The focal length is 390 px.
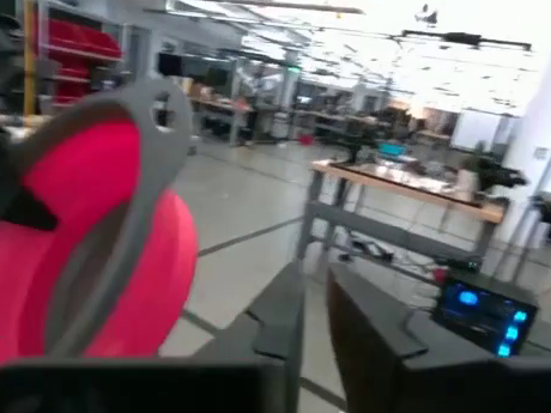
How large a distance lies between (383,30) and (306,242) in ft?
10.027

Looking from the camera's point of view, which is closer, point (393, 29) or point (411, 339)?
point (411, 339)

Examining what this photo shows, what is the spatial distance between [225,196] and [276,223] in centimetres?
84.0

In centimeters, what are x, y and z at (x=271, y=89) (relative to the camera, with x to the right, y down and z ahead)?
(-6.2, -175.7, 581.6)

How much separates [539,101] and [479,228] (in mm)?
2036

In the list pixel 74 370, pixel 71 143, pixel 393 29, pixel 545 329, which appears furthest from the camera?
pixel 393 29

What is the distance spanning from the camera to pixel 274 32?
5.512 m

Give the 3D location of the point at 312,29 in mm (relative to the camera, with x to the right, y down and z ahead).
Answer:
(489, -2367, 5180)

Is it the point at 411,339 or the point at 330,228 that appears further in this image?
the point at 330,228

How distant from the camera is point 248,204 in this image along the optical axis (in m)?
4.333

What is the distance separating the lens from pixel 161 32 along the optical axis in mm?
5446

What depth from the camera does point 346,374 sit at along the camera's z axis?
3.25 inches

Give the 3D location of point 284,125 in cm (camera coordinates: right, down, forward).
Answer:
(13.8, -123.5, 589.6)

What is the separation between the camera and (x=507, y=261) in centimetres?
262.9

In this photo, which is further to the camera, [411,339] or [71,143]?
[71,143]

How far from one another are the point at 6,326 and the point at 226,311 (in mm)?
2070

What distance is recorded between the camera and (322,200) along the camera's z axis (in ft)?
10.133

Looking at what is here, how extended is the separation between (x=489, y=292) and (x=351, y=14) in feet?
12.855

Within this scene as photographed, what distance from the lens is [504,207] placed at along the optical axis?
244.0 cm

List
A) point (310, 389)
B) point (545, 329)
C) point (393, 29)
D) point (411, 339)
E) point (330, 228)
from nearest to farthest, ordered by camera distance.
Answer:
1. point (411, 339)
2. point (310, 389)
3. point (545, 329)
4. point (330, 228)
5. point (393, 29)

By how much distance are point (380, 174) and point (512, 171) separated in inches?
34.54

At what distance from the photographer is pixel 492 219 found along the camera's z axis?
2264mm

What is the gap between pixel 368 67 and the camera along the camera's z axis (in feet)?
15.756
